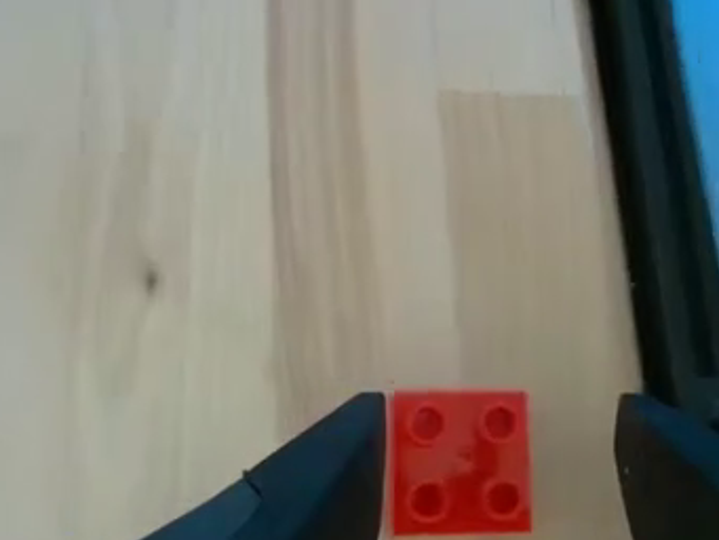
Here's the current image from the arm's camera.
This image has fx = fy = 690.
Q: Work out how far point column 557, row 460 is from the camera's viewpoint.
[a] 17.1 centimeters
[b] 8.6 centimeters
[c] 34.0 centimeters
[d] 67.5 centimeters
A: [a] 17.1 centimeters
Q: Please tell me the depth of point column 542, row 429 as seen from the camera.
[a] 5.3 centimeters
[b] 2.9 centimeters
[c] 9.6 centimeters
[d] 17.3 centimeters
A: [d] 17.3 centimeters
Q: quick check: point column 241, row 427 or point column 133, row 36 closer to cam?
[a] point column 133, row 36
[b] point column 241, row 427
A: [b] point column 241, row 427
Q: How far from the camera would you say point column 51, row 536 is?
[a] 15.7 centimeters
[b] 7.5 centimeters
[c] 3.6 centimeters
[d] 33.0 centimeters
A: [a] 15.7 centimeters
